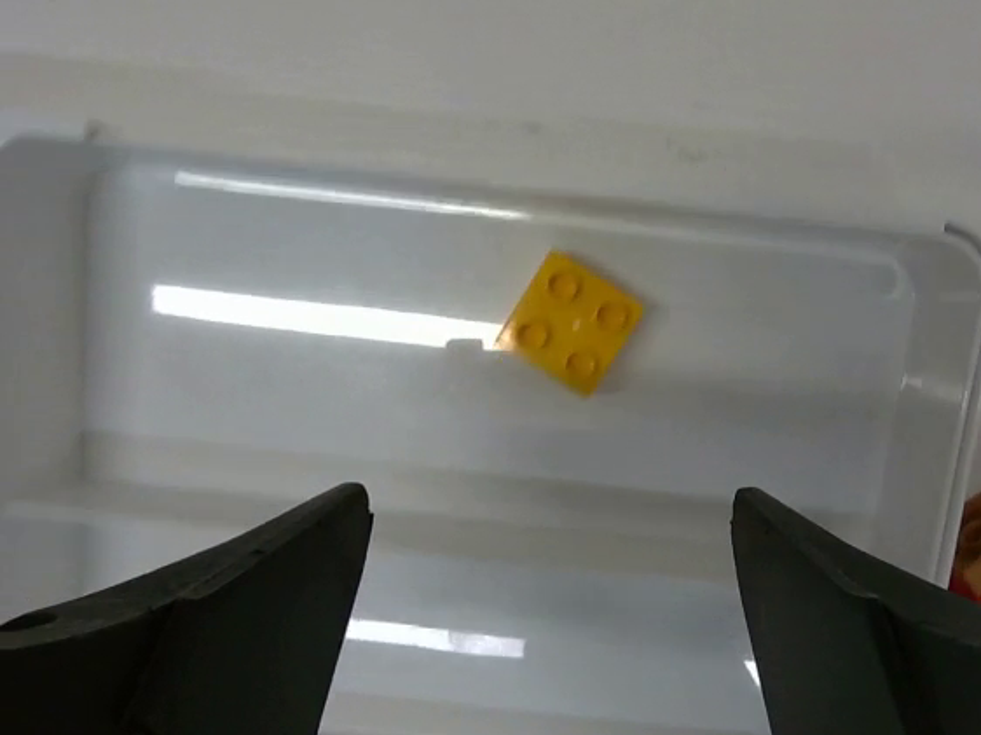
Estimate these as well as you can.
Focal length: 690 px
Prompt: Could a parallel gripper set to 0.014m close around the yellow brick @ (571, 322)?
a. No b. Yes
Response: a

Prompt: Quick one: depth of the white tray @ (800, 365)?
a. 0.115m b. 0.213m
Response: b

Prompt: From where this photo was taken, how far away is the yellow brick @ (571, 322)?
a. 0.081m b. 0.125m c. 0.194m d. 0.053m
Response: c

